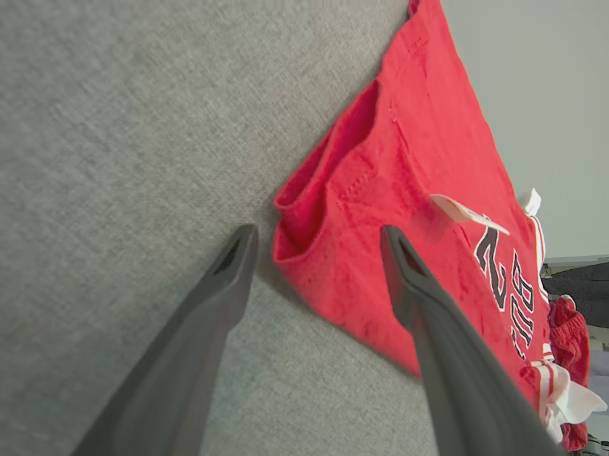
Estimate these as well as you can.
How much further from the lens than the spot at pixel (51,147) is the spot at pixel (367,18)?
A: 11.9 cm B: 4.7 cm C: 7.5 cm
C
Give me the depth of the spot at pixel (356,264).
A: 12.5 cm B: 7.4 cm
A
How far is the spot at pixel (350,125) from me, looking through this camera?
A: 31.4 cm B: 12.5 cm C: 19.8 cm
B
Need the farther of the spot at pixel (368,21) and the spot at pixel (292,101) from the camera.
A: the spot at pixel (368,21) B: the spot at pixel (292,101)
A
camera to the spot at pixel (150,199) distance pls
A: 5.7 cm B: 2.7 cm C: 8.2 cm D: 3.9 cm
C
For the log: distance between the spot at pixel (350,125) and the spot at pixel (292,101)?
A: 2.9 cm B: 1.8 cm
A
